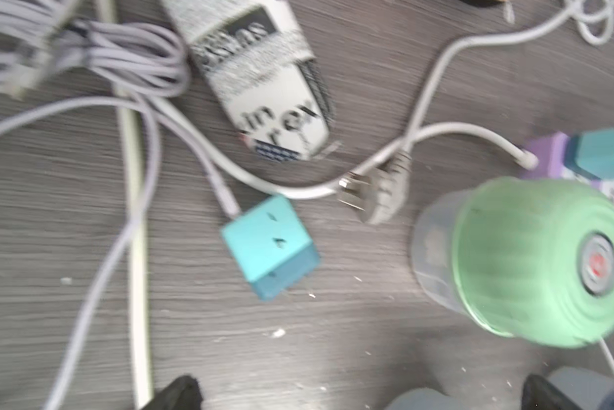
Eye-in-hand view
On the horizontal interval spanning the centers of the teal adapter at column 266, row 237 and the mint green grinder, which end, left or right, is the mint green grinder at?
right
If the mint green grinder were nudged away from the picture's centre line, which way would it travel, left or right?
right
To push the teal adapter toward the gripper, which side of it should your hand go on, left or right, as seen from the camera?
left
